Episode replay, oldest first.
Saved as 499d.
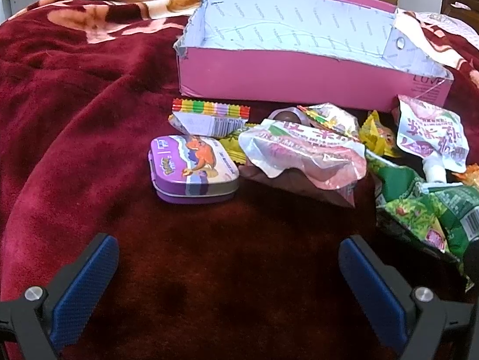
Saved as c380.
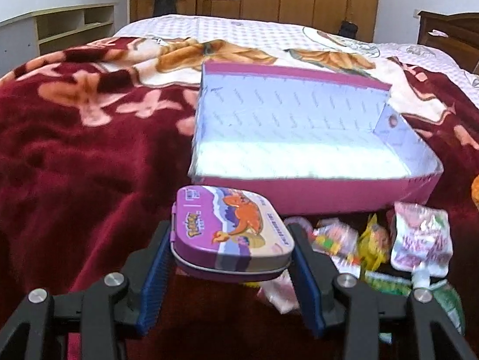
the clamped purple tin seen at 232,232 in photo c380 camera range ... 10.0 cm
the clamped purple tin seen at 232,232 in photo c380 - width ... 4.8 cm
